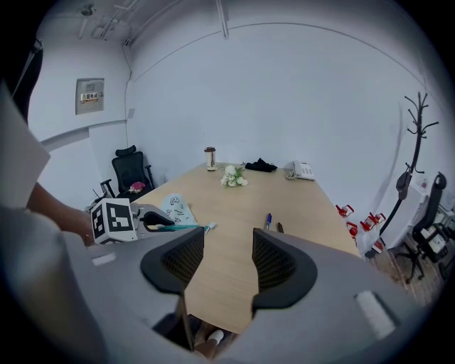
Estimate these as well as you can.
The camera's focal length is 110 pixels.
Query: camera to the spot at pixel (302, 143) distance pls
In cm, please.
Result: 75
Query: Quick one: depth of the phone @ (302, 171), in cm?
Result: 70
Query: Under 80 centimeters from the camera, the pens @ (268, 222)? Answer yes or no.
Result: Yes.
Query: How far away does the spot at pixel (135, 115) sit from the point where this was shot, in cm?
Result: 130
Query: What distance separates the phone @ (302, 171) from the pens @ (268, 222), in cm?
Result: 57
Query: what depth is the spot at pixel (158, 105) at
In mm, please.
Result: 1089
